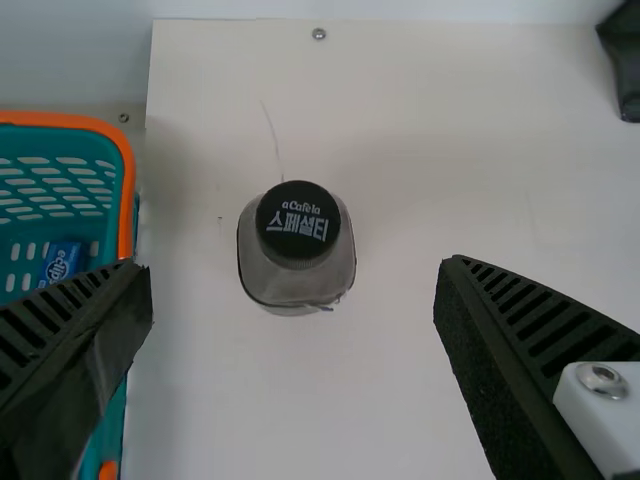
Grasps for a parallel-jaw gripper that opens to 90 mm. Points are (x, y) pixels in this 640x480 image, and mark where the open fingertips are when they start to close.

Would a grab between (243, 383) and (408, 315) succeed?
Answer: No

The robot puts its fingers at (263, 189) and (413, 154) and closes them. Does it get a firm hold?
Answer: No

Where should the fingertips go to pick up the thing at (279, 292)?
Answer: [[221, 244], [373, 257]]

